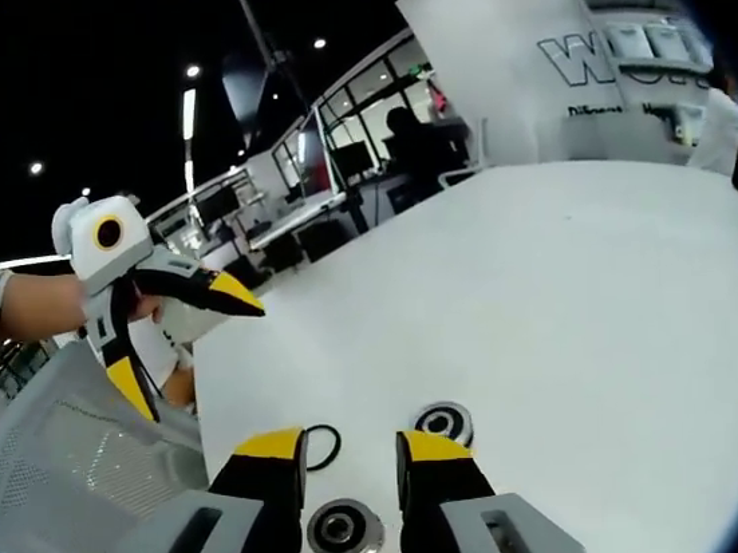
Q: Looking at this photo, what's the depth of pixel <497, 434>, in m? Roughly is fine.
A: About 0.15 m.
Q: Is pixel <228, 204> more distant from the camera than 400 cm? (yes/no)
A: No.
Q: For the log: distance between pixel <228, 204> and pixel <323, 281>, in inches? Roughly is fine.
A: About 116 in.
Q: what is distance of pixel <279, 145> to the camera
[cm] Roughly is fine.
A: About 432 cm.
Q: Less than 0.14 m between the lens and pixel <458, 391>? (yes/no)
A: No.
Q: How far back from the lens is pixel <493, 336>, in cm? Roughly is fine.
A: About 23 cm.
